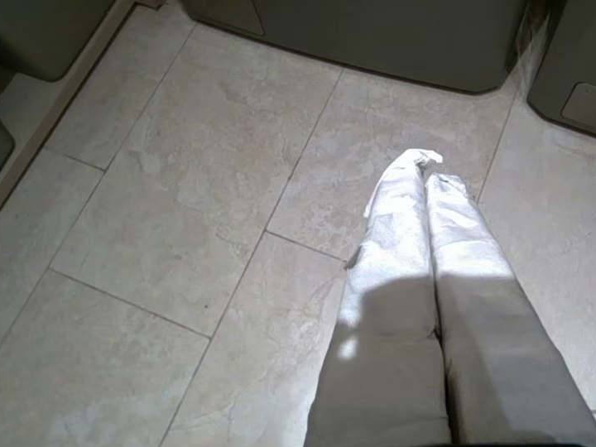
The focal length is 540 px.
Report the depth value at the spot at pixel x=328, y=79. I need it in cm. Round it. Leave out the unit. 109
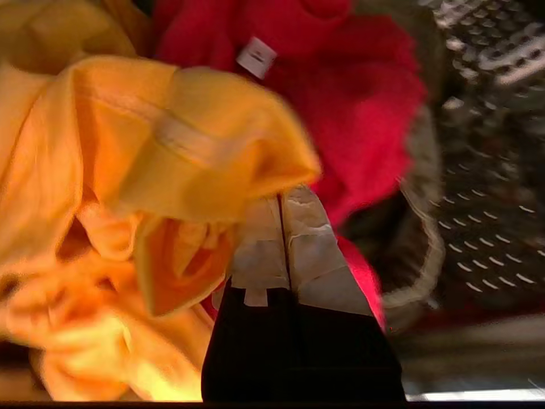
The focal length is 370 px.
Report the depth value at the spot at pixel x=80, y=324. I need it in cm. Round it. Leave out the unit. 14
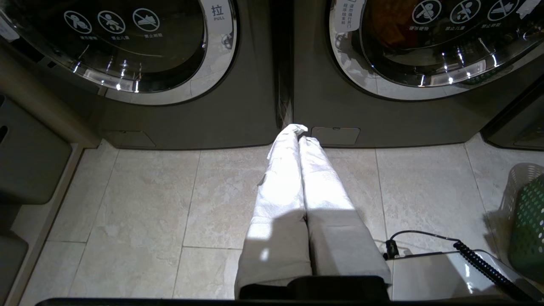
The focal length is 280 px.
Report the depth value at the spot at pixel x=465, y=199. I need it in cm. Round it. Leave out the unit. 95
